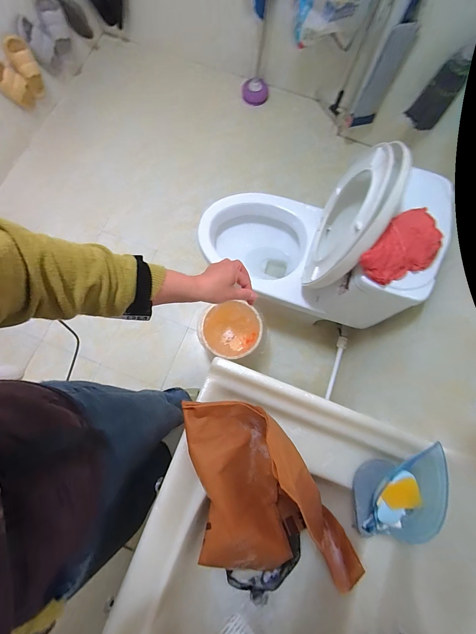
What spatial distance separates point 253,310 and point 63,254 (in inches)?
34.10

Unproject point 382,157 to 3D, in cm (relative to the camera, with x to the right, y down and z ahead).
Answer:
(33.4, -37.1, 67.1)

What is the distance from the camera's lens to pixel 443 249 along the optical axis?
688mm

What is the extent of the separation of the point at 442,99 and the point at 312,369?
1232 millimetres

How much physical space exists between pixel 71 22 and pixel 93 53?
0.706ft

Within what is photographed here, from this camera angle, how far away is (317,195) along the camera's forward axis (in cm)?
155.5

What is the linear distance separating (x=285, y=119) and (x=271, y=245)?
0.953 metres

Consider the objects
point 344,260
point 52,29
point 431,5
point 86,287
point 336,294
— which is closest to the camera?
point 86,287

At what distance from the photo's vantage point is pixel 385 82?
4.185 ft

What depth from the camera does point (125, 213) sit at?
158.3 cm

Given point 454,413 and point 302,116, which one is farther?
point 302,116

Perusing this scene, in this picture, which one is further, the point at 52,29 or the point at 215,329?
the point at 52,29

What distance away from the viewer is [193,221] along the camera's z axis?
1531 mm

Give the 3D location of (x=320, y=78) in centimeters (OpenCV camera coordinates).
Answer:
(45.9, -132.4, 160.1)

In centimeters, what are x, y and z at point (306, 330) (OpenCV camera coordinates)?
(31.6, 6.2, 134.1)

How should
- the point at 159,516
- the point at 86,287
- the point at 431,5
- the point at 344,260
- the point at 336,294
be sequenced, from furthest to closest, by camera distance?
the point at 431,5 → the point at 336,294 → the point at 344,260 → the point at 159,516 → the point at 86,287

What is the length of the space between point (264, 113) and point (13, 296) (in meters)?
1.876

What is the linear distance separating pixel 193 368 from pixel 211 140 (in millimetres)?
1340

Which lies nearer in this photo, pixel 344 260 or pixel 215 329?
pixel 344 260

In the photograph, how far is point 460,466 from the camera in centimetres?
42.2

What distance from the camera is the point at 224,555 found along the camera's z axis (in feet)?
1.533

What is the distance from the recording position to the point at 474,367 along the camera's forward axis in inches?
21.95

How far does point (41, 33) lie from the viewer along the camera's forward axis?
1.460 metres
